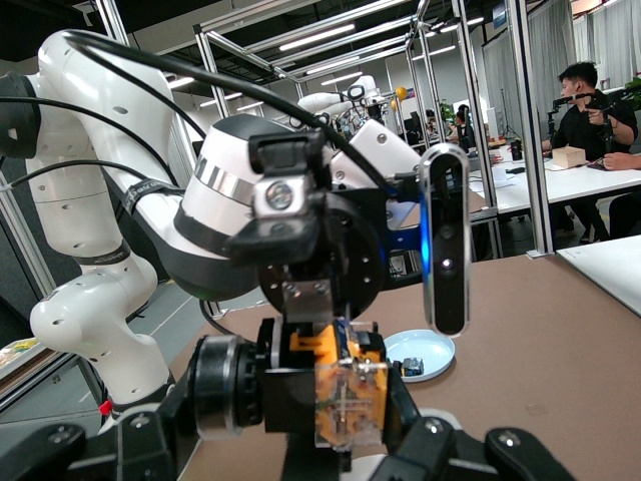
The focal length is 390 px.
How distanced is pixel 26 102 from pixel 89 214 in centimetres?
19.9

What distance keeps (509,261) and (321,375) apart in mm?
1258

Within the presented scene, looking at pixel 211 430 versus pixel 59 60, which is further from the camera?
pixel 59 60

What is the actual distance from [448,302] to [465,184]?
0.203 ft

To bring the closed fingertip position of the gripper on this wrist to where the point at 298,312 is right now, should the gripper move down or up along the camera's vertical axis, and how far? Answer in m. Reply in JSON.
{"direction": "up", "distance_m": 0.034}

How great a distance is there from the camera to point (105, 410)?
0.758 m

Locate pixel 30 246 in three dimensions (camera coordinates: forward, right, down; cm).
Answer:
(144.4, -110.0, 1.5)

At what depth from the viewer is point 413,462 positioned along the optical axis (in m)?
0.092

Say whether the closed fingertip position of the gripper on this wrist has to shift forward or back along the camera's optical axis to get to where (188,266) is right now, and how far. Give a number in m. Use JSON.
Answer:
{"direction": "forward", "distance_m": 0.153}

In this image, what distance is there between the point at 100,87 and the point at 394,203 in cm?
39.4

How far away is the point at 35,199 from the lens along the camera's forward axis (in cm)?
58.1

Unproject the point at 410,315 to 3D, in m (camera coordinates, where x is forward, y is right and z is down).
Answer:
(1.071, 0.241, 0.202)

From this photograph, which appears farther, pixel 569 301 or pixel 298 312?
pixel 569 301

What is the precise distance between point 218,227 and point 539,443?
0.803 ft

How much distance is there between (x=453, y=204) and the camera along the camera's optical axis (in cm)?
19.2

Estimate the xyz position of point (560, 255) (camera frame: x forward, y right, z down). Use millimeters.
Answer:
(1176, 726, 40)

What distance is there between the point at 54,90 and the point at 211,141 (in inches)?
12.78

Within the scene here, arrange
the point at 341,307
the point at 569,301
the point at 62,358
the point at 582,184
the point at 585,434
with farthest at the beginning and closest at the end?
1. the point at 582,184
2. the point at 62,358
3. the point at 569,301
4. the point at 585,434
5. the point at 341,307

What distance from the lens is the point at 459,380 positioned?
765mm

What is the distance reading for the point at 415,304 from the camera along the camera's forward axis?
1.120m

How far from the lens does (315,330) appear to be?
5.55 inches

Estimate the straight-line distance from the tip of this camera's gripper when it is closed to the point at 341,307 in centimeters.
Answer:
3.7

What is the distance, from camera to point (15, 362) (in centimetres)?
143.8

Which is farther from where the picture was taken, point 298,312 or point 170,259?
point 170,259

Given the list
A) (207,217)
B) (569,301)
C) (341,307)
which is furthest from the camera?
(569,301)

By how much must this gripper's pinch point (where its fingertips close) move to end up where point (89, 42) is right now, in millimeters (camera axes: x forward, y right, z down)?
(50, -119, -171)

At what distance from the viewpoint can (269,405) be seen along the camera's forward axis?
12.5 centimetres
